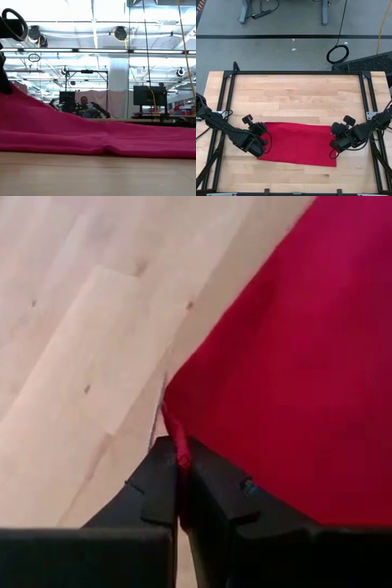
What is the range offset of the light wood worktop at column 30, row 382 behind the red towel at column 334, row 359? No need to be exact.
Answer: 7 centimetres.
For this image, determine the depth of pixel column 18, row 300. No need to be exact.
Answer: 29 centimetres.
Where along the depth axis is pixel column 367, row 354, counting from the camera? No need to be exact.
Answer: 18 centimetres.
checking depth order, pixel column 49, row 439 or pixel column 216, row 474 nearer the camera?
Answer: Pixel column 216, row 474.
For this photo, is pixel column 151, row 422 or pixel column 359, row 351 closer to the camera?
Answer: Pixel column 359, row 351.
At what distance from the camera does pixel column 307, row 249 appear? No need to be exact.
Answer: 20 centimetres.
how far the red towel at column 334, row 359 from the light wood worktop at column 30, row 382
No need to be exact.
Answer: 21 centimetres.
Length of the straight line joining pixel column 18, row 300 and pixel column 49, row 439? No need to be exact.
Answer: 13 centimetres.
